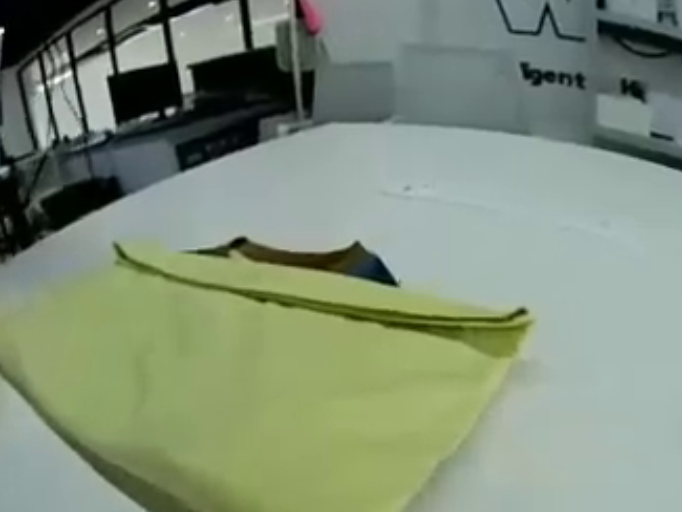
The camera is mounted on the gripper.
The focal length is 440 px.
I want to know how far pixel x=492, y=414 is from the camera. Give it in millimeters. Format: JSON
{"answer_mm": 194}
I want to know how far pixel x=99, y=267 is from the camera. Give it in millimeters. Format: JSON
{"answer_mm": 418}
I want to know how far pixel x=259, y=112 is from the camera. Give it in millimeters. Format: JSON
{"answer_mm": 2514}
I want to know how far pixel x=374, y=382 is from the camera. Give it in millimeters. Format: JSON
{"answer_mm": 192}
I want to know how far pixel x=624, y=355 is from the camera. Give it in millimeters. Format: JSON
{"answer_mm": 226}
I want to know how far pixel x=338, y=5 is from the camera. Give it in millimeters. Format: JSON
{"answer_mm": 2437}
